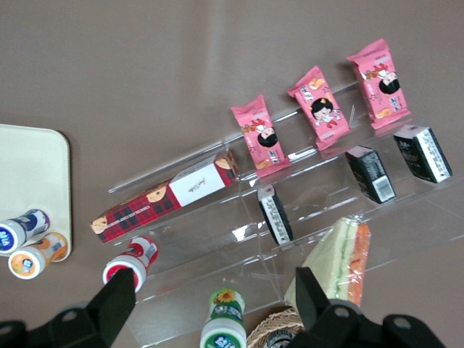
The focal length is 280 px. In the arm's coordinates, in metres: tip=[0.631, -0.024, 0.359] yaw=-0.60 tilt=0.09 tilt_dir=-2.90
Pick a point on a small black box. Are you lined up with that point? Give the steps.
Small black box: at (363, 159)
Going straight down, the gripper lands at: (242, 165)
Offset right in the image ≈ 0.163 m
Offset up in the image ≈ 0.029 m
Image right, in the arm's axes = (cos(yaw), sin(yaw)) = (cos(-0.60), sin(-0.60)) = (0.825, -0.565)
Image up, in the arm's axes = (-sin(yaw), cos(yaw)) = (0.565, 0.825)
Move = offset right * image right + offset up * image up = 0.163 * (0.825, -0.565) + 0.029 * (0.565, 0.825) = (0.151, -0.068) m
New position = tip + move = (0.631, -0.024) + (0.151, -0.068) = (0.782, -0.092) m
Distance to move = sqrt(0.151^2 + (-0.068)^2) = 0.166 m
Lined up (within 0.02 m)? 0.166 >= 0.02, so no
